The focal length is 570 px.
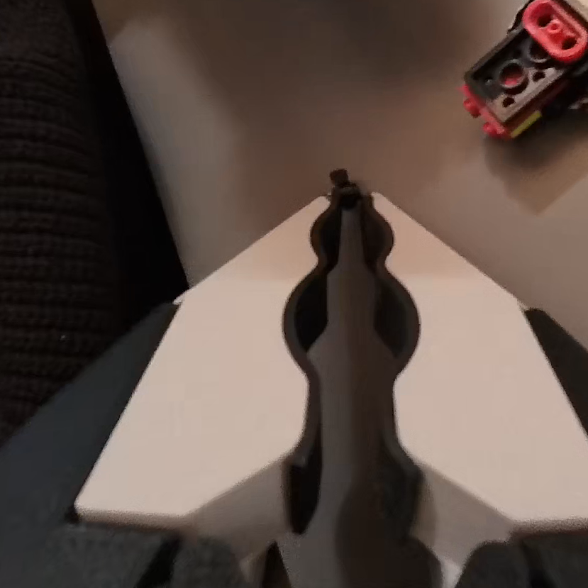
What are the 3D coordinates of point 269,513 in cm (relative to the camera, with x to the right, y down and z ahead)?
(-0.2, 2.6, 7.3)

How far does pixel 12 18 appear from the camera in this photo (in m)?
0.203

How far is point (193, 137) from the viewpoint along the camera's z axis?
0.202 meters

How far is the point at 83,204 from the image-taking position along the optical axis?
0.187m

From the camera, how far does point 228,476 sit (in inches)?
2.79

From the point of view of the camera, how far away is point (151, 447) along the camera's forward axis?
0.075 metres

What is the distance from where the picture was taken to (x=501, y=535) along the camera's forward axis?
6.4cm

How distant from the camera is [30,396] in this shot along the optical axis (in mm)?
167

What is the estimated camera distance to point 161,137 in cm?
21.2

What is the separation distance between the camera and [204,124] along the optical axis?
199mm
